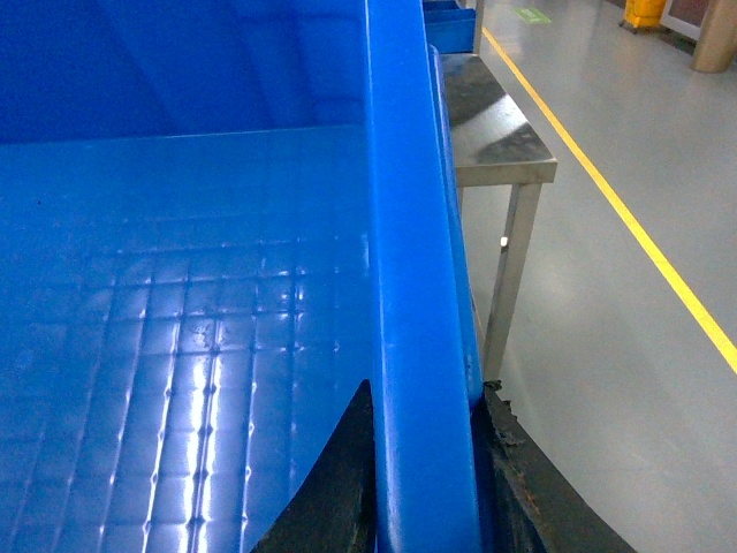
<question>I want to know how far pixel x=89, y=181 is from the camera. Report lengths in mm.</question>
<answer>roughly 295mm</answer>
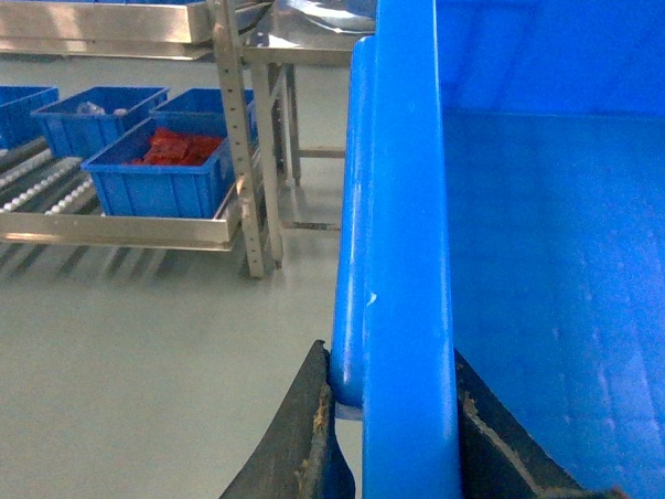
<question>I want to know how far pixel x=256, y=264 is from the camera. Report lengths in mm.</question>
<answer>roughly 1548mm</answer>
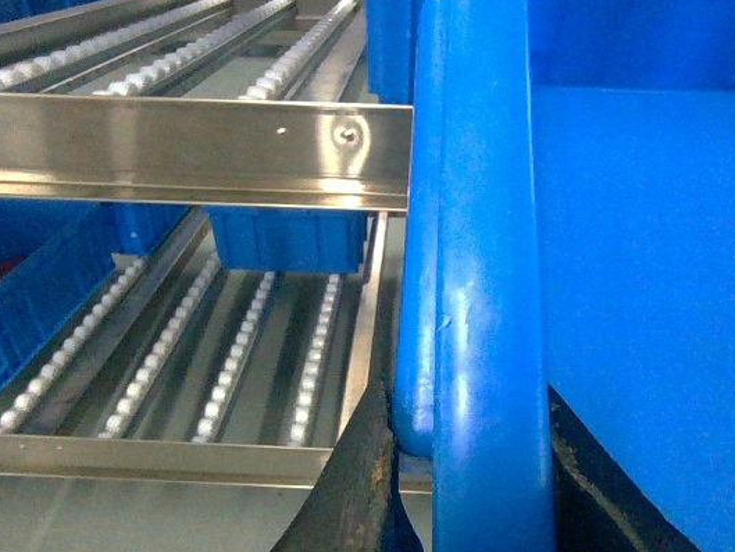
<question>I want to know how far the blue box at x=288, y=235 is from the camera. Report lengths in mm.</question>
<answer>roughly 1165mm</answer>
